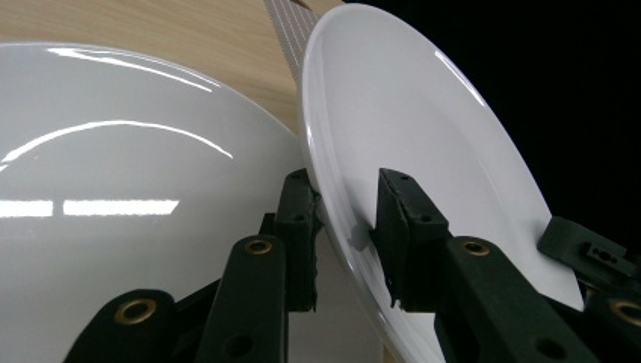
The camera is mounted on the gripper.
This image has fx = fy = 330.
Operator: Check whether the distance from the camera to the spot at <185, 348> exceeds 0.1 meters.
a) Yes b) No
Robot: b)
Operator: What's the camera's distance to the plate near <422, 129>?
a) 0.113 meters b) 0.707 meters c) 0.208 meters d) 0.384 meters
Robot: c)
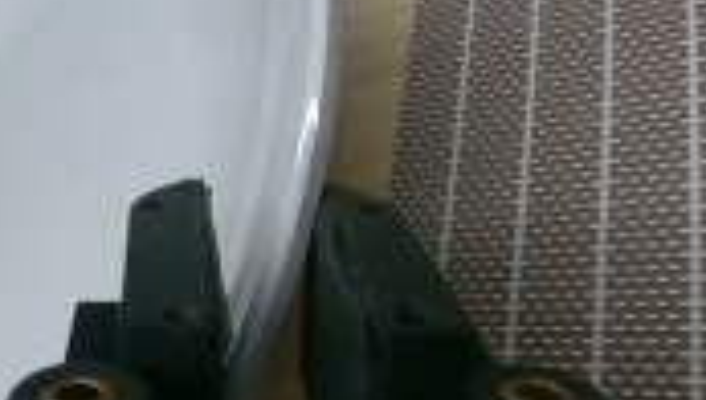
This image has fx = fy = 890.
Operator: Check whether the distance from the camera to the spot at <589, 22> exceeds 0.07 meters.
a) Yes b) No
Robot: a)
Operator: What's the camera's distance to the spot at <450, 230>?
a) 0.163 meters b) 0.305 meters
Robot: a)
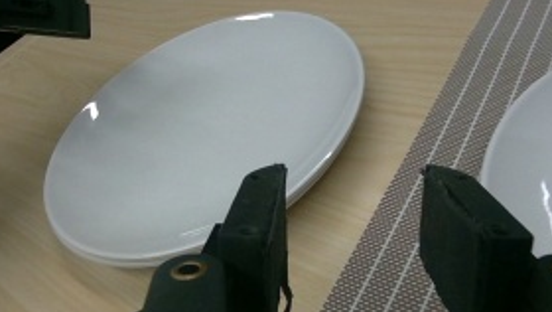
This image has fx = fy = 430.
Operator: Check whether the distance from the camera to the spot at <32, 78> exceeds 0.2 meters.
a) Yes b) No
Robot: a)
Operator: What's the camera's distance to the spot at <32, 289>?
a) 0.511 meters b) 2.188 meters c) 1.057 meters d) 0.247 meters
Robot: d)
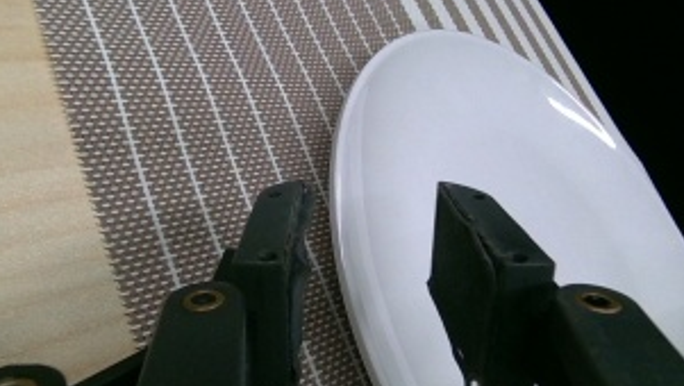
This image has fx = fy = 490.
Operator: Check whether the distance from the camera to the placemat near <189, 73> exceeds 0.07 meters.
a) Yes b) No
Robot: a)
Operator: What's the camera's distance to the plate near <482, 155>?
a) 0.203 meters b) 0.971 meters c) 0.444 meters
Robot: a)
